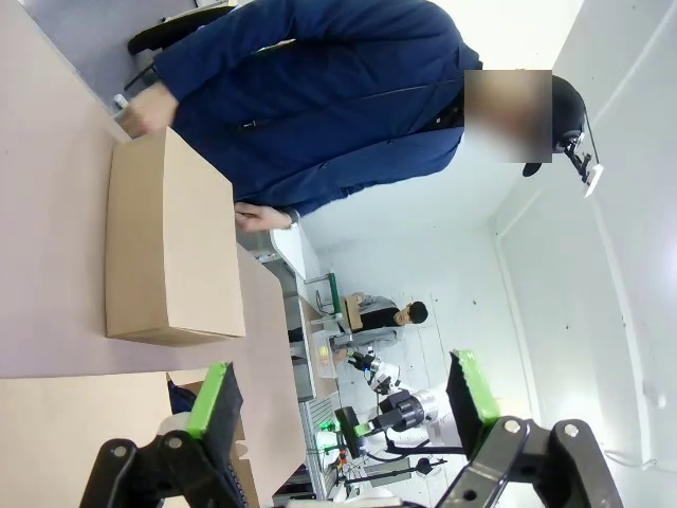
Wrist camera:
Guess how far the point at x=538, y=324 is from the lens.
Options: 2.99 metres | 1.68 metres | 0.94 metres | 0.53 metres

2.99 metres

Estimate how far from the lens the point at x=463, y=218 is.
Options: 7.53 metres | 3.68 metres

3.68 metres

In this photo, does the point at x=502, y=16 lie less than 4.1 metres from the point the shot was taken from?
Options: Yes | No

Yes

